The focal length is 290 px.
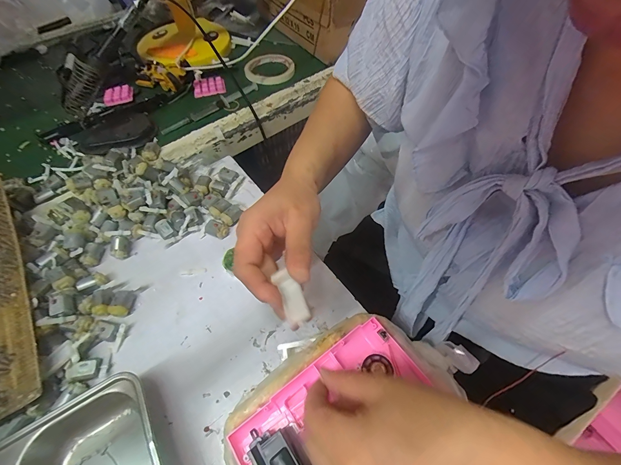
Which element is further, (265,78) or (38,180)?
(265,78)

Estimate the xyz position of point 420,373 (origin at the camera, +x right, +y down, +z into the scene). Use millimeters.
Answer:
(98, 126, 257)

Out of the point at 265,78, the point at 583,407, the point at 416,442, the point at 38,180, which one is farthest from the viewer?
the point at 265,78

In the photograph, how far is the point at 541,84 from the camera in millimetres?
163

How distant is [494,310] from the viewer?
0.249 meters

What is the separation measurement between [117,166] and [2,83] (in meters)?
0.464

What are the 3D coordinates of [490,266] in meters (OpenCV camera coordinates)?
(0.136, 0.026, 0.218)

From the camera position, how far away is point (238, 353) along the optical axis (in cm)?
30.7

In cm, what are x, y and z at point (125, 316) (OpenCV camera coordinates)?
(-21.1, 9.6, 32.8)

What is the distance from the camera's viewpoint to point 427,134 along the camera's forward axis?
0.715 ft

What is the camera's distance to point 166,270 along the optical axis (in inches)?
14.11

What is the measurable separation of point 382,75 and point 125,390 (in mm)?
393

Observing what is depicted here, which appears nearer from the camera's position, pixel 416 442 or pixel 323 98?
pixel 416 442

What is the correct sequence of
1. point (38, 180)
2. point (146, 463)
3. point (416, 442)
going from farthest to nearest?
point (38, 180)
point (146, 463)
point (416, 442)

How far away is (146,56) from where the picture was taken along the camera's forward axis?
0.583 metres

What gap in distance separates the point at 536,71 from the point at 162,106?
1.851ft

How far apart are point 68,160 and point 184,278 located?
1.047ft

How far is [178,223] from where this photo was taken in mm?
374

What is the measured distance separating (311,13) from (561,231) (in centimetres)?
58.1

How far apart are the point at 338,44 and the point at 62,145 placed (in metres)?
0.525

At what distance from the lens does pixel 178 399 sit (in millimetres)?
285

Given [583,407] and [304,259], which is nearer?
[304,259]

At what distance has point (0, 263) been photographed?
31.2cm
